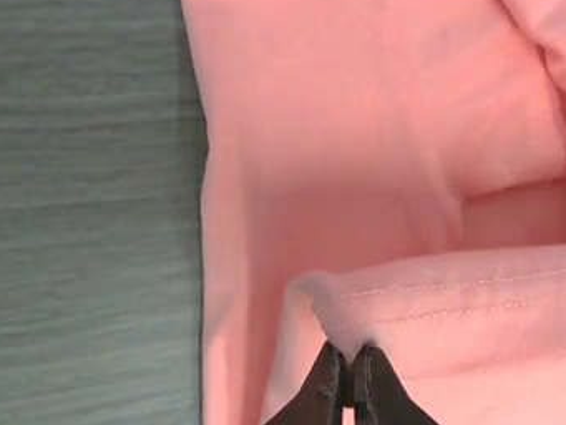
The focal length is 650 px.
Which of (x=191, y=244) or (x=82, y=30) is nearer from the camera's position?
(x=82, y=30)

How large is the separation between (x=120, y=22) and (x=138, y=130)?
0.031m

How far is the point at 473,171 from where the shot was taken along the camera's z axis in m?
0.232

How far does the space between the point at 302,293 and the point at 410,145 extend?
0.264ft

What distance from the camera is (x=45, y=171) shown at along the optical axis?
20.5 cm

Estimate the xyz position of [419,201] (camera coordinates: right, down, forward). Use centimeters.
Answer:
(4.9, -0.4, 23.0)

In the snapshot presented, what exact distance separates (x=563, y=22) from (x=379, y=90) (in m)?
0.068

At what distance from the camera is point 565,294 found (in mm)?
186

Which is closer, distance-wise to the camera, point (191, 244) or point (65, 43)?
point (65, 43)

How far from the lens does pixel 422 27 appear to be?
8.71 inches

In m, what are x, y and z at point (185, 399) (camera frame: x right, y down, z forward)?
(-0.034, 0.066, 0.230)

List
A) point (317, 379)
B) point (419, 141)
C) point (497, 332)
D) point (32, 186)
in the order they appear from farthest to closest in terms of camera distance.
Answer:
point (419, 141) → point (32, 186) → point (497, 332) → point (317, 379)

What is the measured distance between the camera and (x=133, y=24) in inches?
7.96

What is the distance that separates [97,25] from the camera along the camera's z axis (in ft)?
0.656

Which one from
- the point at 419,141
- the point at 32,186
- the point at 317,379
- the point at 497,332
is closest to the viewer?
the point at 317,379

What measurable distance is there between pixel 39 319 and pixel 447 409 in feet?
0.437

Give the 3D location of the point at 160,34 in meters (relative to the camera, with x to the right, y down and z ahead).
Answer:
(-0.036, -0.052, 0.205)

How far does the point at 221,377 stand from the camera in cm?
22.4

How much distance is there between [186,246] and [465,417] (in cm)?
10.9

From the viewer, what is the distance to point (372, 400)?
0.099 metres

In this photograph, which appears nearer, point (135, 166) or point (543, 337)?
point (543, 337)

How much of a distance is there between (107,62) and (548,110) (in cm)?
15.1

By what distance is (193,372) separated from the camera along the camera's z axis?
228 millimetres
